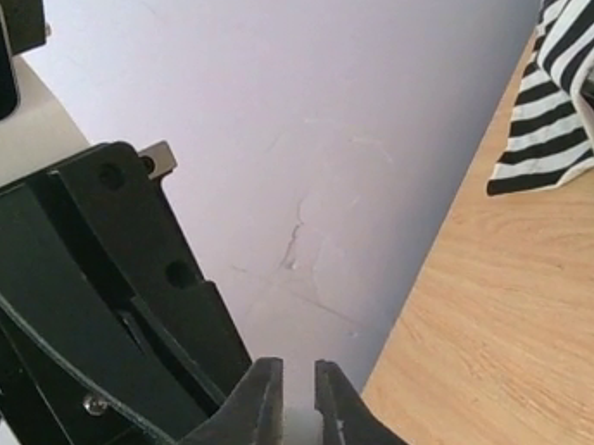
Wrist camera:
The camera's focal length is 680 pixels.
(1) Find the depth of pixel (334, 332). I need it in millimeters. A rough figure will do. Answer in a sentence.
Solution: Seen from the camera, pixel (334, 332) lies at a depth of 811 mm.
(2) Looking at this photo, is pixel (94, 202) or pixel (503, 142) farther from where the picture was taken? Answer in a sentence.
Solution: As for pixel (94, 202) and pixel (503, 142), the farther away is pixel (503, 142).
(3) Pixel (251, 126) closer than 600 mm to the lens?
Solution: No
